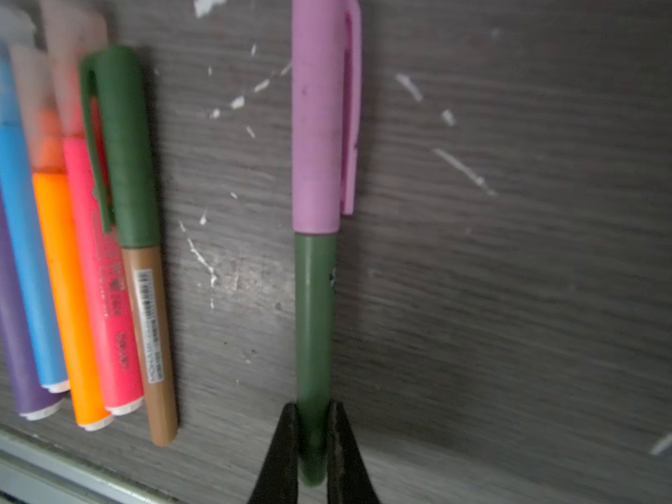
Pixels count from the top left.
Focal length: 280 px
Can you tell how much farther the camera is from point column 261, row 382 than from point column 317, row 147?
A. 7.9 centimeters B. 3.9 centimeters
B. 3.9 centimeters
Point column 317, row 147 and point column 437, row 27: distance?
A. 2.1 centimeters B. 4.5 centimeters C. 0.4 centimeters D. 1.0 centimeters
B. 4.5 centimeters
distance from camera to point column 297, row 323?
A. 74.5 centimeters B. 35.4 centimeters C. 8.0 centimeters D. 16.8 centimeters
C. 8.0 centimeters
What depth does the camera see point column 35, row 174 at?
A. 1.2 centimeters B. 8.7 centimeters C. 4.4 centimeters D. 2.3 centimeters
B. 8.7 centimeters
